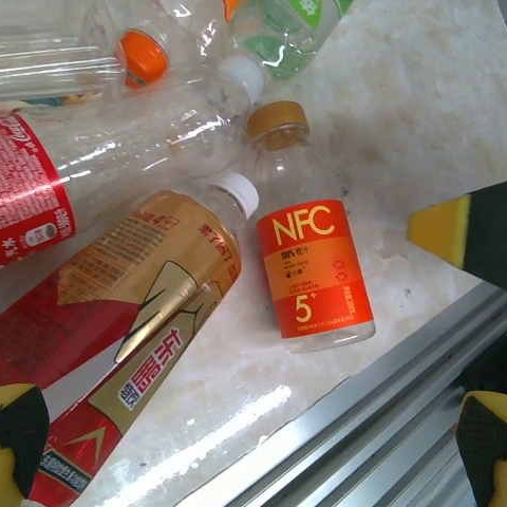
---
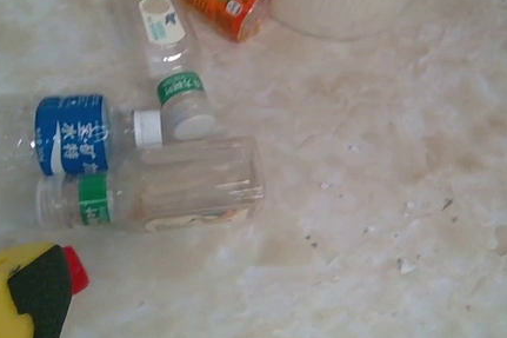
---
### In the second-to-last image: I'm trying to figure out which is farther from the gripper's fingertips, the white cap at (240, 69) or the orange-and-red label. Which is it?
white cap

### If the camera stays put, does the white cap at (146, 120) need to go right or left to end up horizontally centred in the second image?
right

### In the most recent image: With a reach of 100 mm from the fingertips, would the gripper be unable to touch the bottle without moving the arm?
yes

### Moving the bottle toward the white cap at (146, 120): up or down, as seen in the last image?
up

